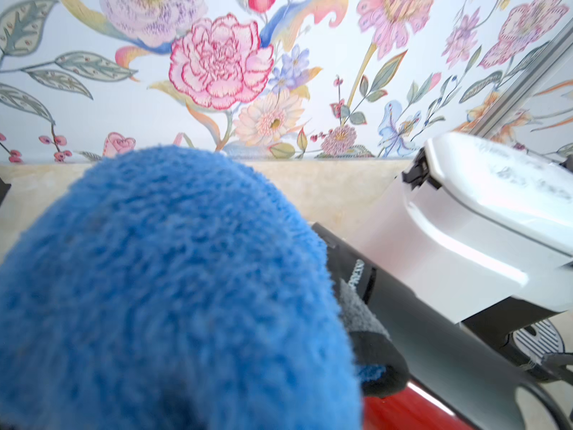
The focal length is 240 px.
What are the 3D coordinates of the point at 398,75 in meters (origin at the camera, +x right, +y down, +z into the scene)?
(0.227, -0.268, 0.497)

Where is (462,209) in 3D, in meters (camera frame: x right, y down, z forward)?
(0.128, -0.004, 0.183)

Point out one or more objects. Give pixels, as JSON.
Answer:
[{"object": "cloth", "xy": [164, 290]}]

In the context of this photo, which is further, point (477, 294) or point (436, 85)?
point (436, 85)

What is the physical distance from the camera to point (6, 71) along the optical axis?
0.28m

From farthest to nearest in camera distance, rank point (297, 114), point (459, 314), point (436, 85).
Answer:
point (436, 85), point (297, 114), point (459, 314)

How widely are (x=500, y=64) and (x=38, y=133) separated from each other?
932 millimetres

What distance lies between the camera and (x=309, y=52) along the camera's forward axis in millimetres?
396

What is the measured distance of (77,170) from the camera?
355 millimetres

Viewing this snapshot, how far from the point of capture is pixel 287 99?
1.464ft

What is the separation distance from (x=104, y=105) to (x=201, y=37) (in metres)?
0.17

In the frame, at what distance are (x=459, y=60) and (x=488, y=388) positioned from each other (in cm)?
62.7

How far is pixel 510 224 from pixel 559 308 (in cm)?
12.3

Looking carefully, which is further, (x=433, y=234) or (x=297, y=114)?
(x=297, y=114)

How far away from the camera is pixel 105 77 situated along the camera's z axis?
1.049 ft

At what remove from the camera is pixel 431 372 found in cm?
11.3

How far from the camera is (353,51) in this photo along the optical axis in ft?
1.39

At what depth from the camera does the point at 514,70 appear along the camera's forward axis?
61.2 cm
